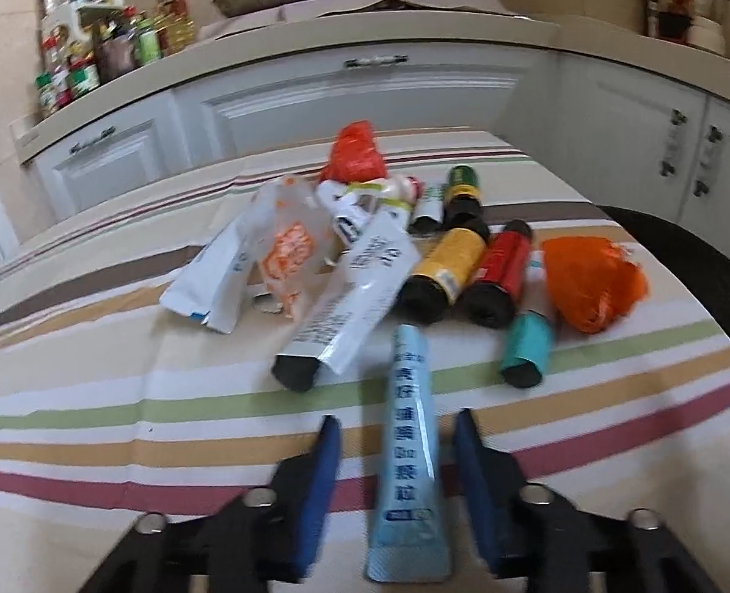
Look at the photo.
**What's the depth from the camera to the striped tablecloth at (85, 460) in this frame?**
12.0 cm

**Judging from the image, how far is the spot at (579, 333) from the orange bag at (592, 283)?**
2.9 cm

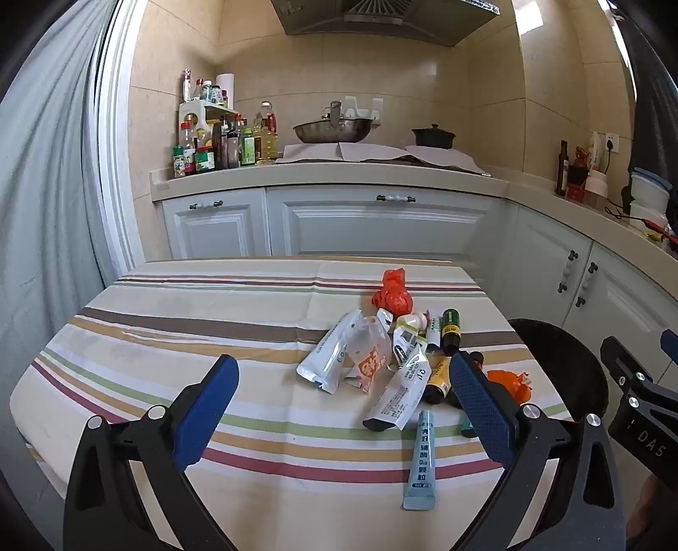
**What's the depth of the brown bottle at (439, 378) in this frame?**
22.0 cm

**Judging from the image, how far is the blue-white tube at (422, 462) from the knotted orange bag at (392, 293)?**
21.3 cm

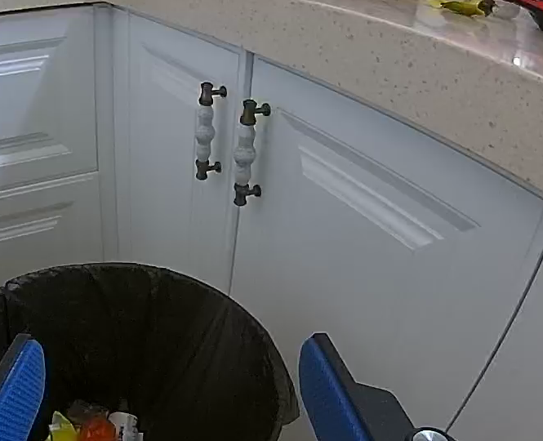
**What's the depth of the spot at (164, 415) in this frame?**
46.9 cm

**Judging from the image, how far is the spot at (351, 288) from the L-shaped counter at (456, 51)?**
24.4 cm

